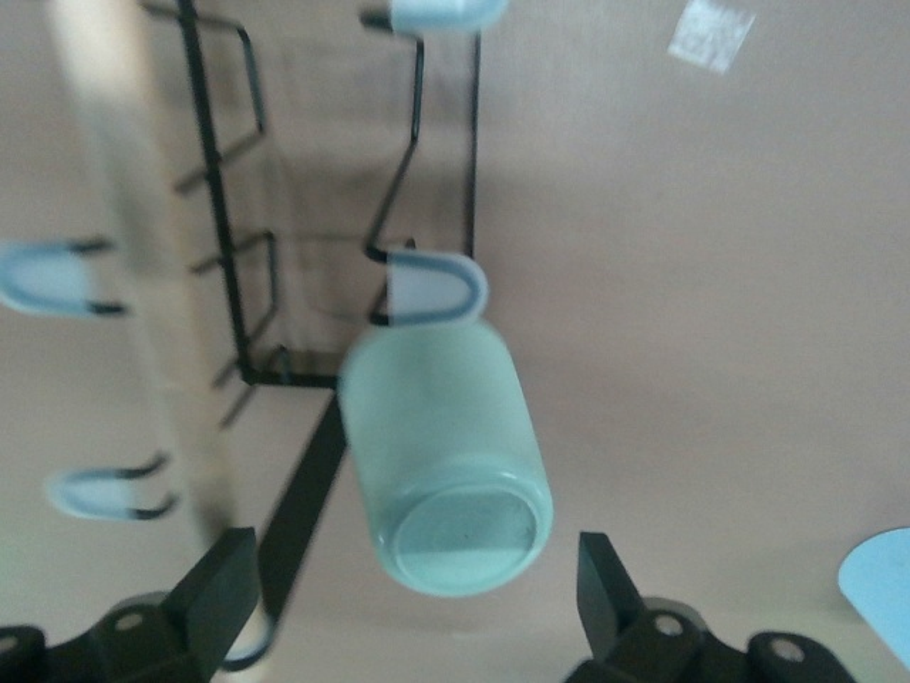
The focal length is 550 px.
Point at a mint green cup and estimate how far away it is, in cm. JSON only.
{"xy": [442, 456], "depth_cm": 17.0}
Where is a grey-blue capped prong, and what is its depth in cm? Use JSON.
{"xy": [434, 285], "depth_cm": 13.8}
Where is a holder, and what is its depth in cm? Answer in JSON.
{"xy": [215, 214], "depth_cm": 28.2}
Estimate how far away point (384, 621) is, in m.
0.412
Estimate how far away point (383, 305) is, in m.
0.146
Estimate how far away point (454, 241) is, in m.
0.285
